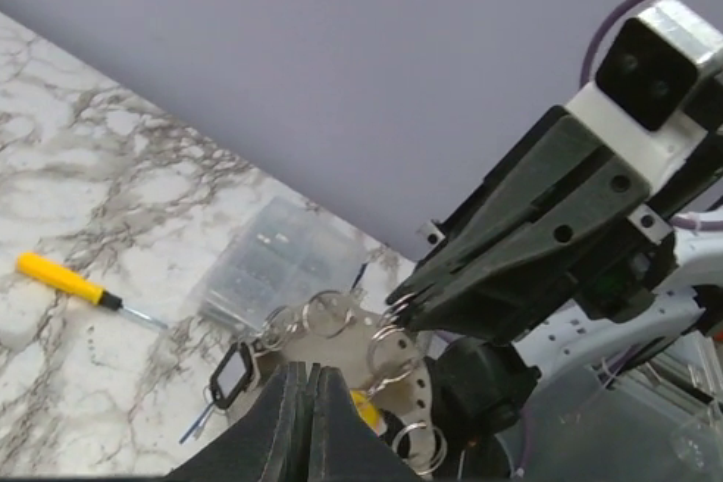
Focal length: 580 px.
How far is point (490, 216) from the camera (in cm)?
24.7
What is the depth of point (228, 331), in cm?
59.4
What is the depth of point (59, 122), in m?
0.684
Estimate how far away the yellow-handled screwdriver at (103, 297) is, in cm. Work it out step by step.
True size ≈ 14.8 cm
Edge pixels: (18, 258), (168, 327)
Apparent size = √((168 − 18)² + (327 − 258)²) = 165 px
Depth = focal length × true size / apparent size = 580 × 14.8 / 165 = 52.0 cm
